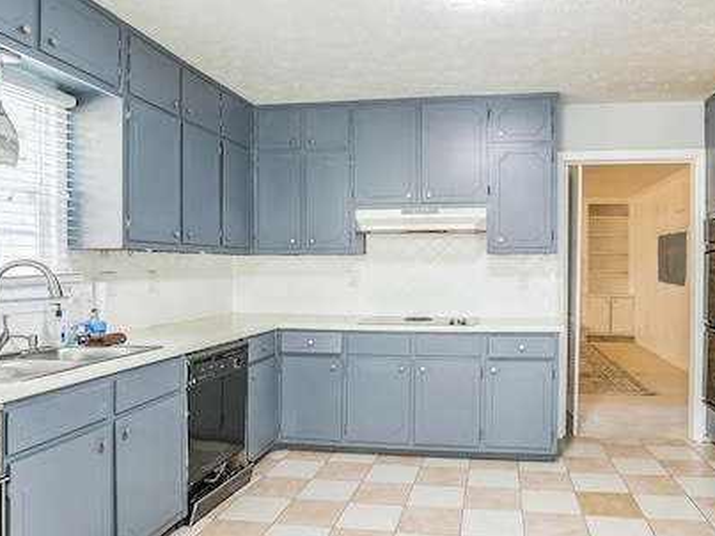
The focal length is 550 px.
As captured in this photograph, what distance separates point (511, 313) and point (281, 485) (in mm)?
1943

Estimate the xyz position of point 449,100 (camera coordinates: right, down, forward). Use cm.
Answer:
(65, -116, 375)

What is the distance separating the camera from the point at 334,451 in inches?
149

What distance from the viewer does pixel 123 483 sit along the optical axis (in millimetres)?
2390

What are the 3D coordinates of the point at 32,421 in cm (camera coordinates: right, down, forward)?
(-104, 50, 196)

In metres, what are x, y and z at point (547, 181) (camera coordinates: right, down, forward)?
(1.29, -0.58, 3.58)

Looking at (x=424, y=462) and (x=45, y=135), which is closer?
(x=45, y=135)

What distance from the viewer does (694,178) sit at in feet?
12.0

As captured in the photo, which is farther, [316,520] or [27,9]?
[316,520]

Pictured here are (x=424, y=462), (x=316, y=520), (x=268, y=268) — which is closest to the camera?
(x=316, y=520)

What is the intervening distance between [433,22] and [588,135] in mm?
1785

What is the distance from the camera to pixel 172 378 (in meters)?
2.72

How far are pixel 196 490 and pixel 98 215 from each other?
1.46 m

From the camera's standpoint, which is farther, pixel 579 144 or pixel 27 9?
pixel 579 144

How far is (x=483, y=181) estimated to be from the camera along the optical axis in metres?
3.69

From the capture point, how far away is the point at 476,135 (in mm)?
3703

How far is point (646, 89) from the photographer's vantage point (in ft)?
11.2

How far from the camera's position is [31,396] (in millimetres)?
1942

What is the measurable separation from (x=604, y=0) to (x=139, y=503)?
2.95 m

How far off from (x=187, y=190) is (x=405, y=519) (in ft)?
7.22

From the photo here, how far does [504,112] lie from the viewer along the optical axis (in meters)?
3.65

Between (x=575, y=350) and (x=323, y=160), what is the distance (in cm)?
232

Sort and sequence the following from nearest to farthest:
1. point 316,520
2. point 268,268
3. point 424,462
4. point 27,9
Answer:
point 27,9
point 316,520
point 424,462
point 268,268
